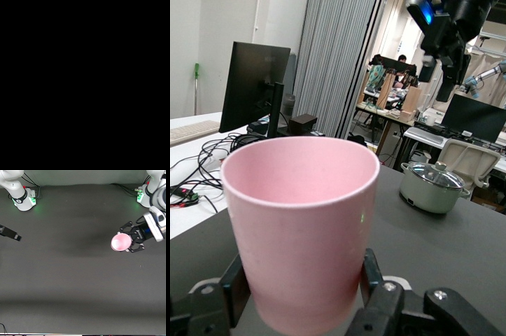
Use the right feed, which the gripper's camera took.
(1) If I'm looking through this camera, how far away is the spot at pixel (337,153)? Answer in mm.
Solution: 150 mm
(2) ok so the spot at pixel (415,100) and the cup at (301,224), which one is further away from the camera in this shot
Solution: the spot at pixel (415,100)
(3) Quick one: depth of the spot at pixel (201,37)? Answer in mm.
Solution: 2401 mm
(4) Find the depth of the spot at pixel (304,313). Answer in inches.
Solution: 4.7 in
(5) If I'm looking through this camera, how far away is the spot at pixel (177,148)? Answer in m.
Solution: 1.064 m
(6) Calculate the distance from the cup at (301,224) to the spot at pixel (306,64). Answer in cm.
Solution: 278.7 cm
